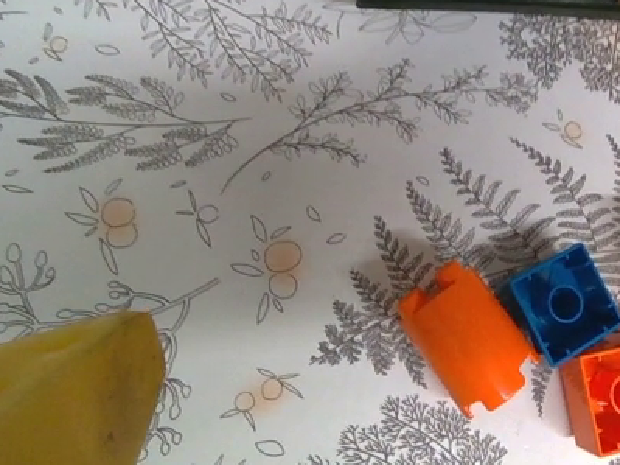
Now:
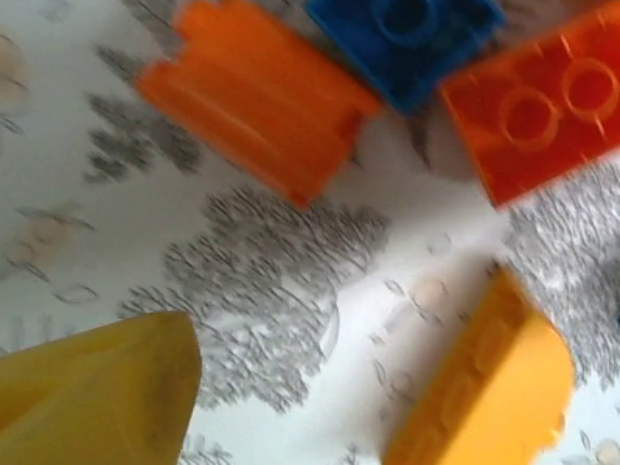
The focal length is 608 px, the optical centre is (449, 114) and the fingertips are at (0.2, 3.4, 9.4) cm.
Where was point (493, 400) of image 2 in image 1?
out of view
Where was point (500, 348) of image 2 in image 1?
out of view
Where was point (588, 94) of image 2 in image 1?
out of view
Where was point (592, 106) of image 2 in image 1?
out of view
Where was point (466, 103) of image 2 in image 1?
[593, 374]
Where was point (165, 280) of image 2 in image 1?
[336, 454]
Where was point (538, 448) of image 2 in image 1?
out of view
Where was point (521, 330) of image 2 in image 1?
out of view
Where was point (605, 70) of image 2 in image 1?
out of view
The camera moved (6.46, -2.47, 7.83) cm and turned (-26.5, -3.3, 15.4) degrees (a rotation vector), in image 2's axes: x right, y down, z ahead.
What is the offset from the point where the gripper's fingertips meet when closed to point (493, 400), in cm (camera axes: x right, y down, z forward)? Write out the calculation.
In image 1: out of view, so can't triangulate
Depth by eye ≈ 13.6 cm
Right of the camera = (x - centre x) × depth / focal length = (493 - 449) × 13.6 / 608 = 1.0 cm
Down from the camera = (y - centre y) × depth / focal length = (400 - 114) × 13.6 / 608 = 6.4 cm
From the fingertips = (right, down, depth) - fingertips = (1.0, 6.4, 13.6) - (0.2, 3.4, 9.4) = (0.8, 3.0, 4.2) cm
Would closing now pinch that exact spot? no
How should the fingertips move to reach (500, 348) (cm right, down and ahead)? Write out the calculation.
In image 1: out of view, so can't triangulate
Depth by eye ≈ 14.1 cm
Right of the camera = (x - centre x) × depth / focal length = (500 - 449) × 14.1 / 608 = 1.2 cm
Down from the camera = (y - centre y) × depth / focal length = (348 - 114) × 14.1 / 608 = 5.4 cm
From the fingertips = (right, down, depth) - fingertips = (1.2, 5.4, 14.1) - (0.2, 3.4, 9.4) = (1.0, 2.0, 4.7) cm
Would closing now pinch that exact spot? no
